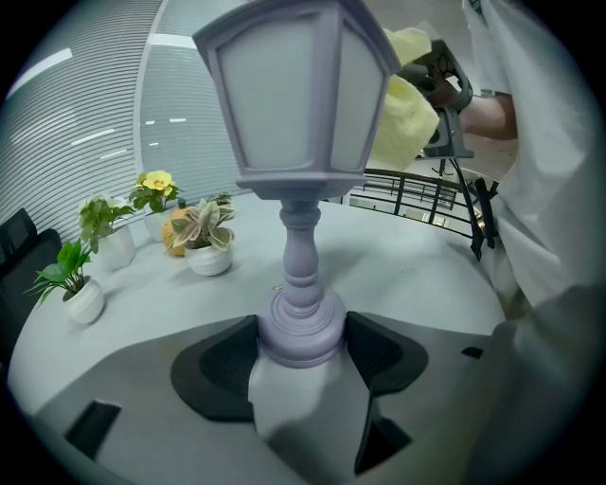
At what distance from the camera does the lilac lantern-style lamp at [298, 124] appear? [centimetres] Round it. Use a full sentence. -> Along the camera's viewing axis, the lilac lantern-style lamp at [298, 124] is 3 centimetres out.
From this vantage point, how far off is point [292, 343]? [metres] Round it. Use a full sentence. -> The camera sees point [292, 343] at a depth of 0.08 metres.
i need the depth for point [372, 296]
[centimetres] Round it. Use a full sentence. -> Along the camera's viewing axis, point [372, 296] is 14 centimetres out.
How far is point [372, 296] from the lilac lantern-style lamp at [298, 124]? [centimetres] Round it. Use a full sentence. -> The distance from point [372, 296] to the lilac lantern-style lamp at [298, 124] is 15 centimetres.
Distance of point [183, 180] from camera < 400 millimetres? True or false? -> False
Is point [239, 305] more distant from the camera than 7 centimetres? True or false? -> True
